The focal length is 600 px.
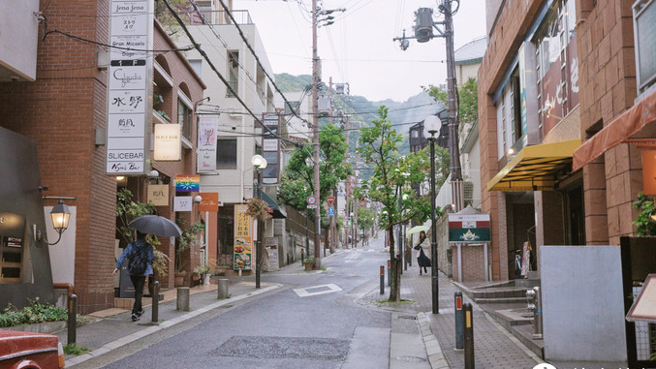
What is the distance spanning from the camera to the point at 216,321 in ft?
44.8

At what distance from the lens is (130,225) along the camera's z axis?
14.4 metres

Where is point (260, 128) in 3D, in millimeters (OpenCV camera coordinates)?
(-3690, -3052, 32587)

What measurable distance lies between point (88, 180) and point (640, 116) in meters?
12.2

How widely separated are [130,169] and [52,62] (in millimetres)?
3556

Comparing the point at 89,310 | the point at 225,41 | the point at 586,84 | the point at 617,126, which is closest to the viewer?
the point at 617,126

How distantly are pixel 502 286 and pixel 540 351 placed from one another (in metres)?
10.5

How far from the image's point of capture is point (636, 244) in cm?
769

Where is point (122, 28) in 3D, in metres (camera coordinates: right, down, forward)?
(-4.91, -3.73, 14.24)

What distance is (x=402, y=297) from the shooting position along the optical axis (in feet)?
63.5

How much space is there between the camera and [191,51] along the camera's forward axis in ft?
109

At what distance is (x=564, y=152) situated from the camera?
11.7 m

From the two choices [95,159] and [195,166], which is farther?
[195,166]

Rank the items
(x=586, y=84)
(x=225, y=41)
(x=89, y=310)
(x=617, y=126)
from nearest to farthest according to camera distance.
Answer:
(x=617, y=126) → (x=586, y=84) → (x=89, y=310) → (x=225, y=41)

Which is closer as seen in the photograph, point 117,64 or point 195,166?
point 117,64

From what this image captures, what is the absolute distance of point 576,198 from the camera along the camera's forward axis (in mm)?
15202

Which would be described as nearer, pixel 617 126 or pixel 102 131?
pixel 617 126

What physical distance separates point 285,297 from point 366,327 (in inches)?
235

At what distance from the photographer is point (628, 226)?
9509mm

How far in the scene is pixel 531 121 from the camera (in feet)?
54.0

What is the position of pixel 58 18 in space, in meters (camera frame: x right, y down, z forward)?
(-6.68, -4.11, 14.70)

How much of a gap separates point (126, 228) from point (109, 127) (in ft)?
17.7

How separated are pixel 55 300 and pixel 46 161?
3447 millimetres
